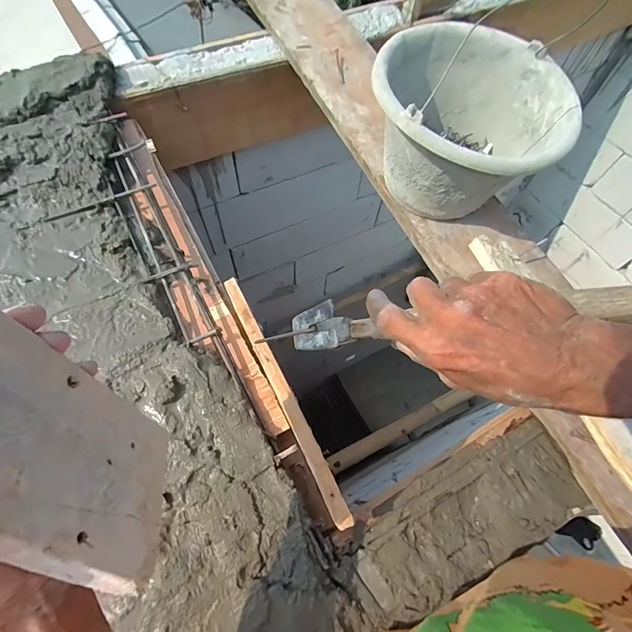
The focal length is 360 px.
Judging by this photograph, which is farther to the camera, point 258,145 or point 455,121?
point 258,145

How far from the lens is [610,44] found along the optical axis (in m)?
1.442

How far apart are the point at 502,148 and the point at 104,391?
0.621 metres

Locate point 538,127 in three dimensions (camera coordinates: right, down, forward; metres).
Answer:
(0.304, -0.258, 0.498)

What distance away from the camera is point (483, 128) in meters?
0.589

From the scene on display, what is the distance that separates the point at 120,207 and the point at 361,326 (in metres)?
0.469

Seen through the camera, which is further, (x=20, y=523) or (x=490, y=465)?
(x=490, y=465)

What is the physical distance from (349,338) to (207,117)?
0.724m

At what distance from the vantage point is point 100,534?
0.189 m

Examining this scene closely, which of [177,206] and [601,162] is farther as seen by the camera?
[601,162]

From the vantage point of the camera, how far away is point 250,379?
1.538 ft

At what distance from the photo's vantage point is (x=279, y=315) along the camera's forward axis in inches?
71.44

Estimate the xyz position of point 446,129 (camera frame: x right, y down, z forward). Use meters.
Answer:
(0.218, -0.312, 0.608)

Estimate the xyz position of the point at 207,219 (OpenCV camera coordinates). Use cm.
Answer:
(-31.4, -28.1, 105.9)

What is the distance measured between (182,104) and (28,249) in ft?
1.406

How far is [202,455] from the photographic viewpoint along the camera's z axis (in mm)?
398

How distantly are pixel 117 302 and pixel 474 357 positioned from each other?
440mm

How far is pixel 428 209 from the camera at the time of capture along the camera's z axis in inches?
21.45

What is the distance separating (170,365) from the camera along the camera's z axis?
1.447 feet

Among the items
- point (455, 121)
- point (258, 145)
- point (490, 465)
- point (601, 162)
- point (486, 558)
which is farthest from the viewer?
point (601, 162)

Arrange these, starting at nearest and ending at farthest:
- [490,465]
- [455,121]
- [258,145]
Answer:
[490,465]
[455,121]
[258,145]

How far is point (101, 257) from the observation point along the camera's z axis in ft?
1.673

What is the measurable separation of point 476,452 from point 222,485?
1.005 feet
